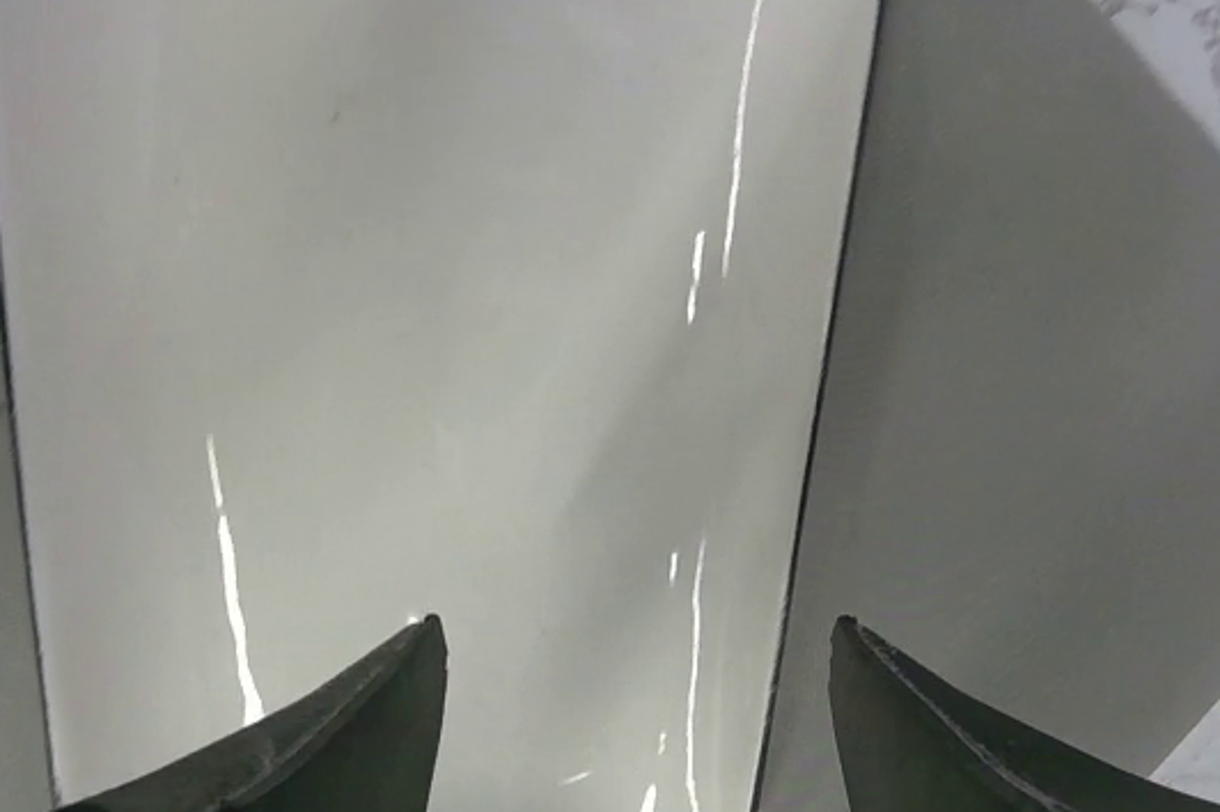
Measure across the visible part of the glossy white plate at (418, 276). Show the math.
True span ~ 17.6 cm
Edges: (21, 450), (806, 450)
Span in pixels = 806 - 21 = 785 px
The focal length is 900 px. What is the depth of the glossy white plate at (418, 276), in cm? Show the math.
Depth = focal length * true span / span in pixels = 900 * 17.6 / 785 = 20.2 cm
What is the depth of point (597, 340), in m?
0.202
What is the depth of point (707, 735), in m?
0.237
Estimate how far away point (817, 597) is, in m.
0.232
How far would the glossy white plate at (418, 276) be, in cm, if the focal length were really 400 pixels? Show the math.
Depth = focal length * true span / span in pixels = 400 * 17.6 / 785 = 9.0 cm
